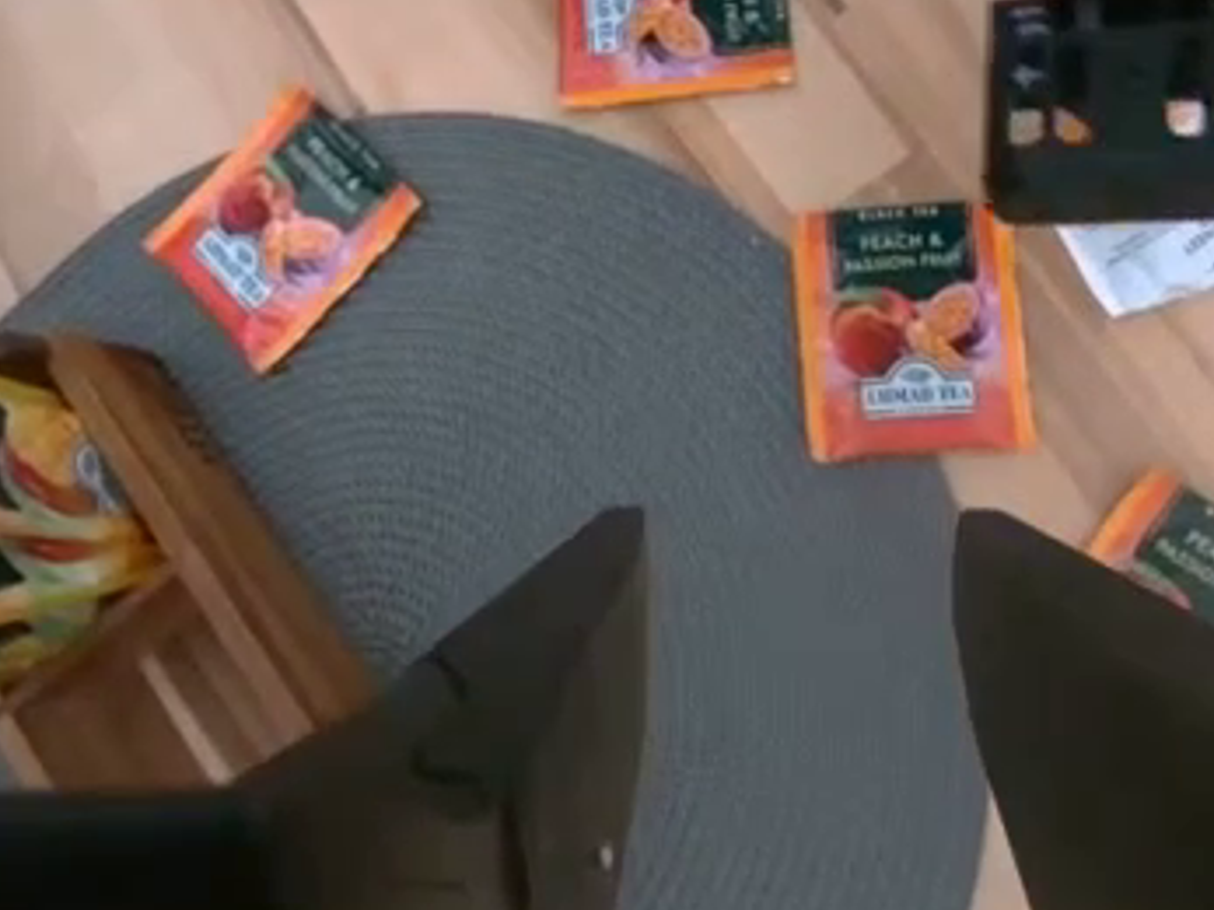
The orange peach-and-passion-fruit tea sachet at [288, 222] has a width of 7.5 cm.
